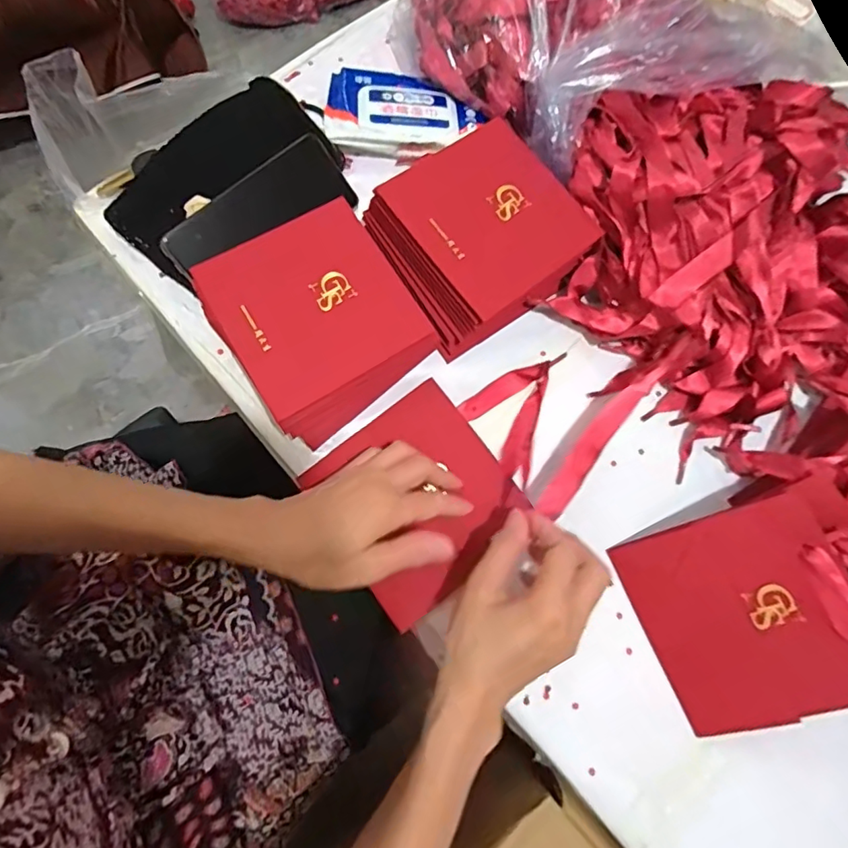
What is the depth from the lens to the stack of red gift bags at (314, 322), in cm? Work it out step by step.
Edges: (243, 243), (358, 415)
Actual span parallel to the image plane ≈ 17.0 cm
Span in the image = √((358 - 243)² + (415 - 243)²) = 207 px
Focal length ≈ 540 px
Distance = focal length · actual span / span in the image = 540 · 17.0 / 207 = 44.3 cm
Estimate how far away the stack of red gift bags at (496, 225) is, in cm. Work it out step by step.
Edges: (403, 283), (558, 181)
Actual span parallel to the image plane ≈ 16.1 cm
Span in the image = √((558 - 403)² + (283 - 181)²) = 186 px
Distance = focal length · actual span / span in the image = 540 · 16.1 / 186 = 46.7 cm
